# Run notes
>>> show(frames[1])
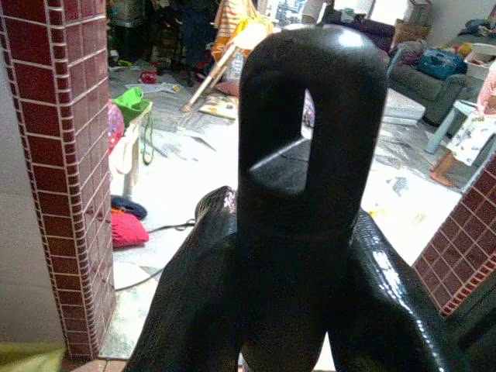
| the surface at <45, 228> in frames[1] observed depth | 0.556 meters |
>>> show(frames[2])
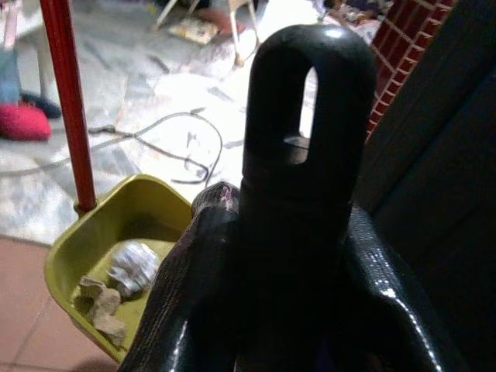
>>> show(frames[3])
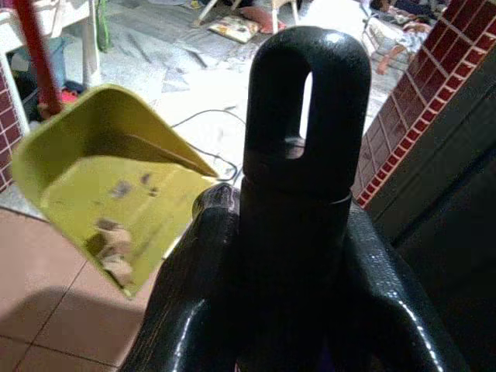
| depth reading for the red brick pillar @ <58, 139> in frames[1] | 0.463 meters |
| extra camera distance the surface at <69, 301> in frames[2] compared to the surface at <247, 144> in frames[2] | 0.379 meters |
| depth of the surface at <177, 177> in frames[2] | 1.199 meters |
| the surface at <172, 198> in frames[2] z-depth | 0.566 meters |
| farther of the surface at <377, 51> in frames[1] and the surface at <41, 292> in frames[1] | The surface at <41, 292> in frames[1] |
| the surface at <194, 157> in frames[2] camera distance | 1.302 meters |
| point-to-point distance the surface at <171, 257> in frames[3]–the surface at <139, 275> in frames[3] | 0.474 meters |
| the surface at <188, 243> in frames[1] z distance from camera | 0.066 meters |
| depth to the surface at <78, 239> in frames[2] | 0.440 meters |
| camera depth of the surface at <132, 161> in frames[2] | 1.198 meters |
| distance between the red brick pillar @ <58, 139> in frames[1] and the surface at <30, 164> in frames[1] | 0.070 meters |
